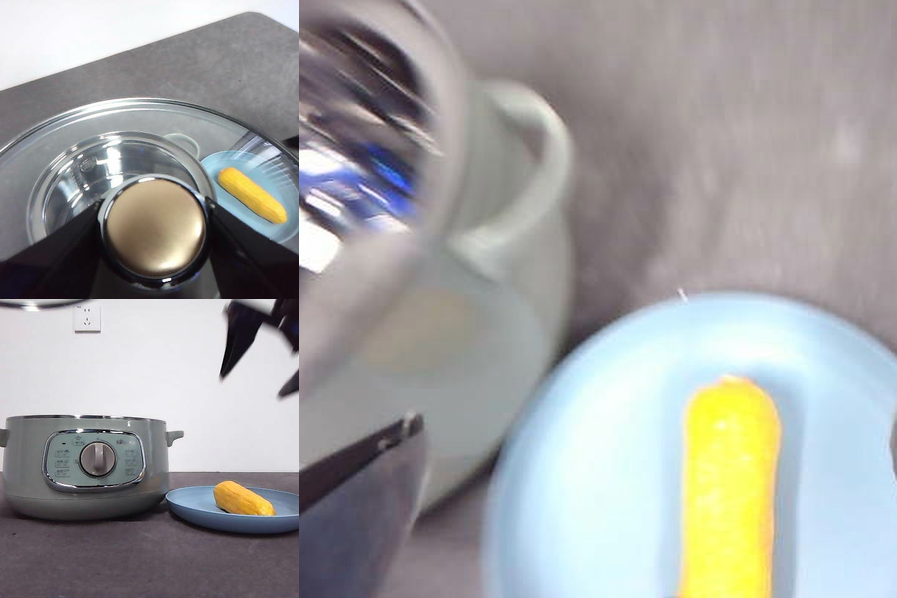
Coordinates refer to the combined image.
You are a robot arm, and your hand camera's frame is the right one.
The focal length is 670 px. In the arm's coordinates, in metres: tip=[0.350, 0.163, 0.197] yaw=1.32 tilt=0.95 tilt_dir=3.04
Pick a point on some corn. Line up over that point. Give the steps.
Corn: at (731, 501)
Spot straight below the gripper: (735, 570)
Offset right in the picture ~ 0.000 m
Offset up in the picture ~ 0.024 m
Picture right, in the arm's axes = (cos(yaw), sin(yaw)) = (cos(1.32), sin(1.32)) = (0.248, 0.969)
Picture up, in the arm's axes = (-sin(yaw), cos(yaw)) = (-0.969, 0.248)
Move = offset right * picture right + offset up * picture up = 0.000 * (0.248, 0.969) + 0.024 * (-0.969, 0.248) = (-0.023, 0.006) m
New position = tip + move = (0.350, 0.163) + (-0.023, 0.006) = (0.327, 0.169) m
Length of the move = sqrt((-0.023)**2 + 0.006**2) = 0.024 m
Already lined up (within 0.02 m)? 0.024 >= 0.02, so no
